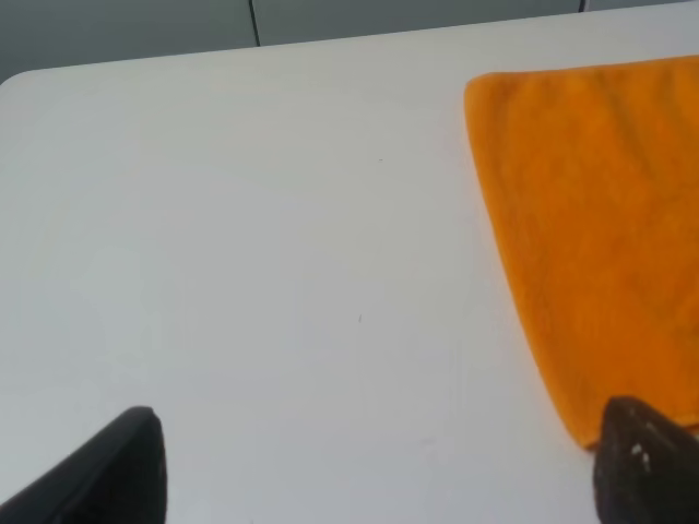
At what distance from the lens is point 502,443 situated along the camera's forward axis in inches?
15.46

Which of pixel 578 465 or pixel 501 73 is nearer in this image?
pixel 578 465

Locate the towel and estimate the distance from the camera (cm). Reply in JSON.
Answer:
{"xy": [595, 240], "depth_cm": 47.4}

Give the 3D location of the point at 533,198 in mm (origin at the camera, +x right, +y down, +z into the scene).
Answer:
(134, -51, 500)

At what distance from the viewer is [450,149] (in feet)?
1.826

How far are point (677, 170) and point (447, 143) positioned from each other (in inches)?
7.03

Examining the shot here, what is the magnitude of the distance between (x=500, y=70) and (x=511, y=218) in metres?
0.198

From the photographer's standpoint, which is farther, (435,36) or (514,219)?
(435,36)

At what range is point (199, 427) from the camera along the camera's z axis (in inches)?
15.90

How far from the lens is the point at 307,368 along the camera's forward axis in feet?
1.403

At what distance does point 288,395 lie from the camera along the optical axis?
415 millimetres

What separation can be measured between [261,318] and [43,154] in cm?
26.2

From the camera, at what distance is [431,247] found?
48.9 centimetres

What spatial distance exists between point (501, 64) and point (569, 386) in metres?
0.343

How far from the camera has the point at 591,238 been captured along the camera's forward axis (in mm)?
474

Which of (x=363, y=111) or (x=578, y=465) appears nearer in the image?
(x=578, y=465)

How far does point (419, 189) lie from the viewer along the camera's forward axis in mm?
528

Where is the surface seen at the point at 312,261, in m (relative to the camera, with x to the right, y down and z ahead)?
(-0.032, -0.003, 0.484)
